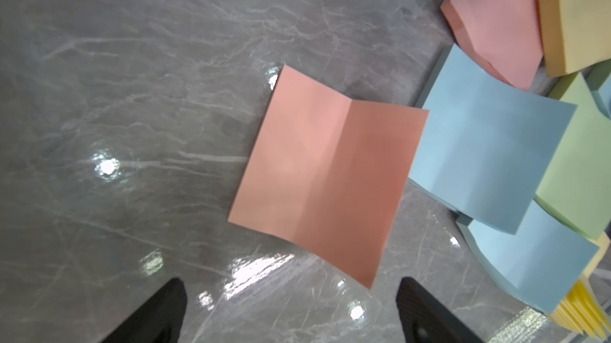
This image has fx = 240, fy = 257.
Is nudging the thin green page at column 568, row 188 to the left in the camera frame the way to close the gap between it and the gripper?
yes
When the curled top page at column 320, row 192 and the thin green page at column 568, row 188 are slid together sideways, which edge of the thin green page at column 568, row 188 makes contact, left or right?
left
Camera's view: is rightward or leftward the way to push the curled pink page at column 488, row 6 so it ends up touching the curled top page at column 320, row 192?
leftward
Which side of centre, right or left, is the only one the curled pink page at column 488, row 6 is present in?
right
